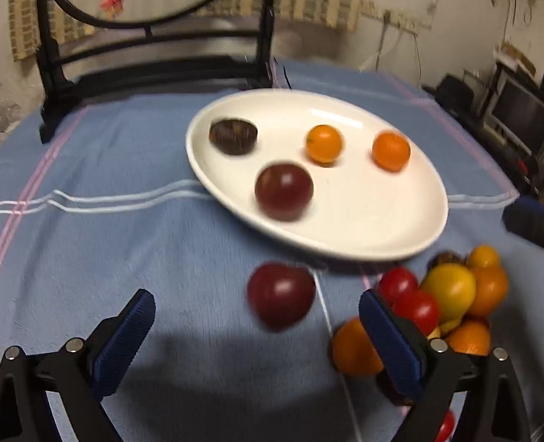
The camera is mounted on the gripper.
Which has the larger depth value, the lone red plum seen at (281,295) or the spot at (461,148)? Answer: spot at (461,148)
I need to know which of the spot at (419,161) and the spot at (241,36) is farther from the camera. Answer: spot at (241,36)
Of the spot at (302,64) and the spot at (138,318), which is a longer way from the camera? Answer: spot at (302,64)
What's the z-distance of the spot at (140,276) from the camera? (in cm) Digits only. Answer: 14.9
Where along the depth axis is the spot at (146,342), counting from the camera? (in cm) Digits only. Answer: 12.3
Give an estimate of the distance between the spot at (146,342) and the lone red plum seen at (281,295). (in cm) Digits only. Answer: 8.4
